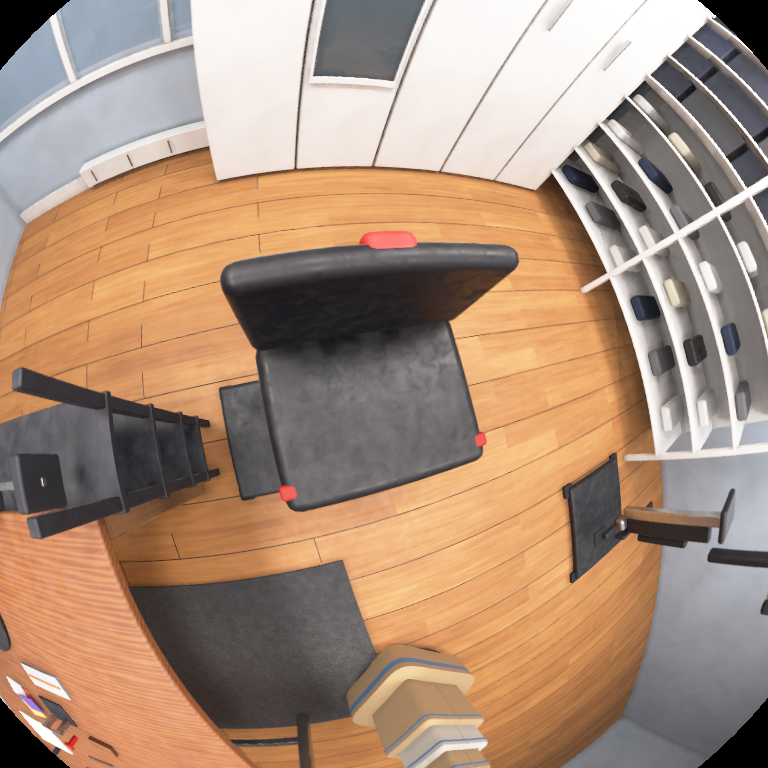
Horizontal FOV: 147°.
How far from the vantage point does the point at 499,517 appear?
1.321m

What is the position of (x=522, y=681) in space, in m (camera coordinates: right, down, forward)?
(0.950, 2.041, 1.152)

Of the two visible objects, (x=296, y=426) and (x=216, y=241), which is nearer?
(x=296, y=426)

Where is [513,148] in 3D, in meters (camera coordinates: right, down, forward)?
(0.876, -1.593, 1.446)

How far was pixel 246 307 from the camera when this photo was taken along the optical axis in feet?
1.435

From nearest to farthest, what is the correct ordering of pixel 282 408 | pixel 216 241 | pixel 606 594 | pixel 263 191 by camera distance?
pixel 282 408 < pixel 216 241 < pixel 263 191 < pixel 606 594

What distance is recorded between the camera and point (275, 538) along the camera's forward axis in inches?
41.81

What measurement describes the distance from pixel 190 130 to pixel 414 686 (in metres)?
3.137

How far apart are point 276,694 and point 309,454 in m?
1.455

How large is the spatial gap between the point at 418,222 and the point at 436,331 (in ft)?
3.446

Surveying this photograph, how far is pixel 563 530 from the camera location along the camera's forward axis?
1408 millimetres

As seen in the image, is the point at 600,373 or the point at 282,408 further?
the point at 600,373

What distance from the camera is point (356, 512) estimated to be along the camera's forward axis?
3.828 ft

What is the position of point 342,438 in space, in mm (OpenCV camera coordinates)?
(-99, 130, 703)

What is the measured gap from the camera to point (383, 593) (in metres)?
1.118

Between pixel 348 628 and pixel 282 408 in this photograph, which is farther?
pixel 348 628

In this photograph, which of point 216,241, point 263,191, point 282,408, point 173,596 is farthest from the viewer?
point 263,191

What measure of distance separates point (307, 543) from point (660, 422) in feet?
7.501

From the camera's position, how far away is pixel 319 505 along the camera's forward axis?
66.7cm

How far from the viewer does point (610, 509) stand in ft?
4.848

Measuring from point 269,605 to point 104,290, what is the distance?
1.734 m

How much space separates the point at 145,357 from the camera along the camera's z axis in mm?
1045

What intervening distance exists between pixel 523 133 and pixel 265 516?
8.446 feet
